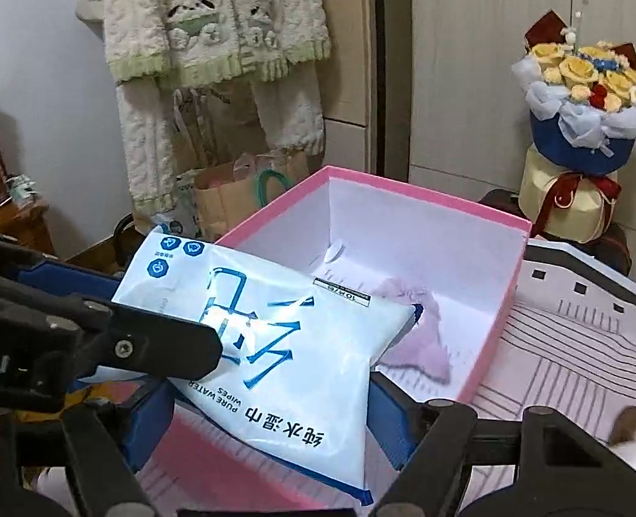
How far does the spot at pixel x=246, y=90 lie from the point of view of this shot in centimeters?

about 131.6 centimetres

Okay, how far behind the spot at pixel x=226, y=264 does the spot at pixel x=421, y=171 sit in centimeters?

about 95.0 centimetres

Taking 200 centimetres as the threshold, is the spot at pixel x=379, y=132 beyond it from the camera? Write 1 for yes and 0 for no.

0

What's the spatial distance between the spot at pixel x=499, y=323 and the spot at pixel x=18, y=77 in centimeters?

about 145.6 centimetres

Give the depth of the spot at pixel x=499, y=323 relative to the camera. [centimeters]

about 30.7 centimetres

Can you tell me whether the spot at pixel x=18, y=77 or the spot at pixel x=19, y=371 is closer to the camera?

the spot at pixel x=19, y=371

Quick check: how far is the spot at pixel x=379, y=132 from the spot at pixel x=421, y=171 in centimeters?

about 27.3 centimetres

Using depth, how far is the spot at pixel x=246, y=90 from the spot at pixel x=226, y=264 in centimeters?

about 127.3 centimetres

